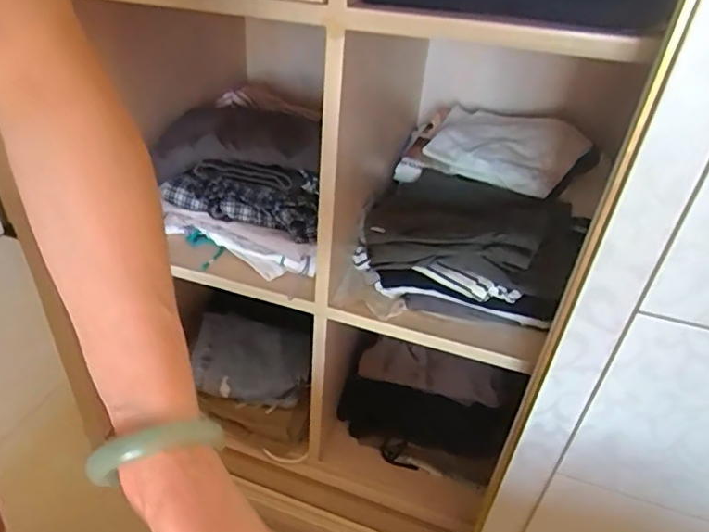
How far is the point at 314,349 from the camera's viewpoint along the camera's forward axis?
805mm

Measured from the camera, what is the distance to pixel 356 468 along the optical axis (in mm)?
941

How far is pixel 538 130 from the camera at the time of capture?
938 mm

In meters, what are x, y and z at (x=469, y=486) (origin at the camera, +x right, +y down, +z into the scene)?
(0.193, 0.375, 0.928)

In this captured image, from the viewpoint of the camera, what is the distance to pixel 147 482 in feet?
0.760

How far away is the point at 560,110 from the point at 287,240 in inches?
20.80

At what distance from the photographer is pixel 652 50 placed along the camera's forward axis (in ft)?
1.574

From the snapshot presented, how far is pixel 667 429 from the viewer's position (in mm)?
580

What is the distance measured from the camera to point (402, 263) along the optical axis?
0.741m

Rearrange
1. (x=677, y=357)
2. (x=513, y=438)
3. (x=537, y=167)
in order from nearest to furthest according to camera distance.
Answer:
(x=677, y=357) < (x=513, y=438) < (x=537, y=167)

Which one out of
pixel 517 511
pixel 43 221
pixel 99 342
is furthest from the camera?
pixel 517 511

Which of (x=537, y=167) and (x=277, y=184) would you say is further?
(x=537, y=167)

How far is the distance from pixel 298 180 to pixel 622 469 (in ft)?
1.774

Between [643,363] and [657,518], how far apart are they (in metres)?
0.233

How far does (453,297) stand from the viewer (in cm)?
74.1

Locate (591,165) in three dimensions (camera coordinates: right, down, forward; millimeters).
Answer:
(376, -157, 935)

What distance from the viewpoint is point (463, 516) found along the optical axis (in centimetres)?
91.3

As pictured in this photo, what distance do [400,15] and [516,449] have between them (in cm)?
49.4

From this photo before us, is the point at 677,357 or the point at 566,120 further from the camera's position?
the point at 566,120

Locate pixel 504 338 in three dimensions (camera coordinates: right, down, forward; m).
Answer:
(0.193, 0.096, 0.728)

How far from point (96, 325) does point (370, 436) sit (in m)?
0.775

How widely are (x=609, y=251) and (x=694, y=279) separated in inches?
2.92
